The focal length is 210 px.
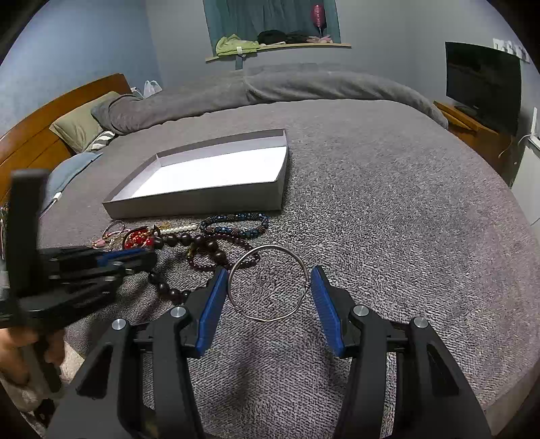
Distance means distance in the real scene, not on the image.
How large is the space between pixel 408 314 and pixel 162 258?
25.8 centimetres

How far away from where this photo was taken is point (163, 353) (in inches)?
2.03

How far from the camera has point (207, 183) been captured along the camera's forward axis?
0.310 m

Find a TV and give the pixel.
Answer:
[482, 84]

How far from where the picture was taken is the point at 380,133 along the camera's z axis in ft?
1.191

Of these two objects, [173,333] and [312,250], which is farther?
[312,250]

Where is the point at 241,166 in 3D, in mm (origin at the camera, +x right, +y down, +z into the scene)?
(-42, -91, 332)

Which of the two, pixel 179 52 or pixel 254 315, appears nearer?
pixel 254 315

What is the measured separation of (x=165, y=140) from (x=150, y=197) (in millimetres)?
486

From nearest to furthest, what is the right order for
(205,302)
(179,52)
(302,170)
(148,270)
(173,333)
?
(173,333) < (205,302) < (148,270) < (302,170) < (179,52)

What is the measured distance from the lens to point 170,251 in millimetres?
218

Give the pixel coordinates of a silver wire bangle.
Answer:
(268,282)

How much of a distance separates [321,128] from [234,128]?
0.800 ft

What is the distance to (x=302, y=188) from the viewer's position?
254 mm

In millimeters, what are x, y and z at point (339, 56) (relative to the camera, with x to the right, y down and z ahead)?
(781, -1791, 1633)

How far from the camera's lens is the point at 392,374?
0.096 meters

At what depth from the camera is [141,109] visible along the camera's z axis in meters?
0.960

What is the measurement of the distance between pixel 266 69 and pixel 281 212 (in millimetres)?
1276

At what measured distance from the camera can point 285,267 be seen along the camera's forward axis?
186 millimetres
